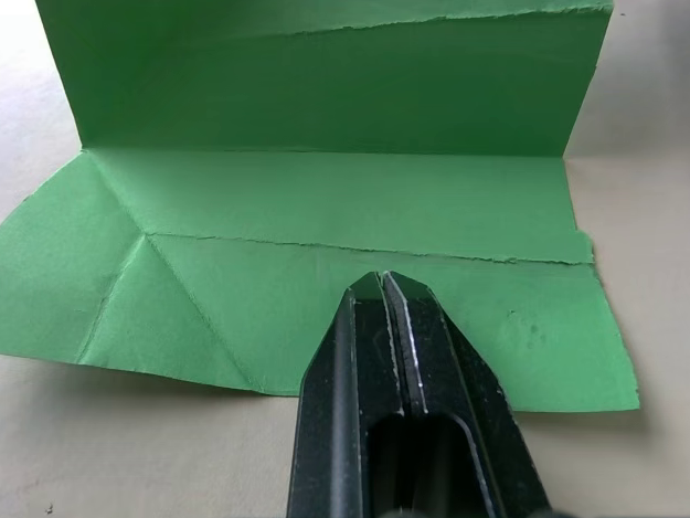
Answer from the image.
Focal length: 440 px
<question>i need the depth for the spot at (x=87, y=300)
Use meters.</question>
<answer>~0.100 m</answer>
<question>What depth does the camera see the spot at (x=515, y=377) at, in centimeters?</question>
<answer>~8.9 cm</answer>
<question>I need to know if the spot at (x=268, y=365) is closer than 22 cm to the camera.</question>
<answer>Yep</answer>
